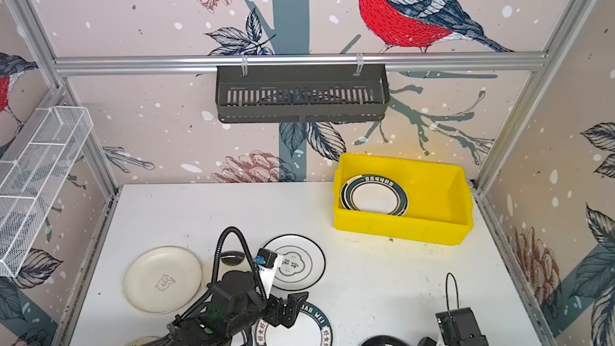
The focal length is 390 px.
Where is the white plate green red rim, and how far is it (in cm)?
(373, 194), 120.6 cm
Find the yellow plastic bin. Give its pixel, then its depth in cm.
(440, 210), 117.5 cm
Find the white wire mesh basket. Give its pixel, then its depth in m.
(17, 194), 0.790 m
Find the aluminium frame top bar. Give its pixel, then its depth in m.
(240, 63), 0.936 m
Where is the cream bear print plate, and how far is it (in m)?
(162, 280), 1.022 m
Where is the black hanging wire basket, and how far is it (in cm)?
(246, 93), 97.8 cm
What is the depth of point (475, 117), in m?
1.107
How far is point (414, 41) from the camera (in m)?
0.958
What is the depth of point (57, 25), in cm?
91.2
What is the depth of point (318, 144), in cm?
120.3
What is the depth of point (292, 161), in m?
1.244
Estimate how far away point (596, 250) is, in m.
0.815
